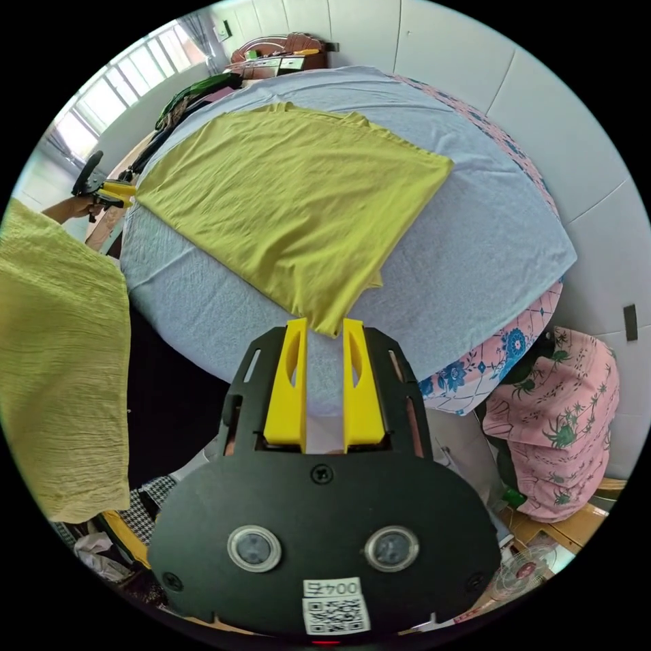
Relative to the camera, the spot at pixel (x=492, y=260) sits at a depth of 0.248 m.
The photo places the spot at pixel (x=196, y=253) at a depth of 0.274 m.
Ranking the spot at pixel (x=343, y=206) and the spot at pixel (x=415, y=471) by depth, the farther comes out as the spot at pixel (x=343, y=206).
